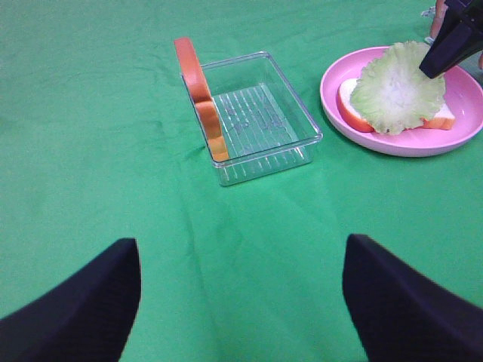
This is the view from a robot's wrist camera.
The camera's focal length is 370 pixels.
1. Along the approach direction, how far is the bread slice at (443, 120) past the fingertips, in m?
0.360 m from the fingertips.
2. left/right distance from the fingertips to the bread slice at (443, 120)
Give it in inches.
Maybe 10.4 in right.
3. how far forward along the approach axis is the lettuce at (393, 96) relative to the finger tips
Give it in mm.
Estimated 370 mm.
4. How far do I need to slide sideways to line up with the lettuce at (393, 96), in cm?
Should be 20.0 cm right.
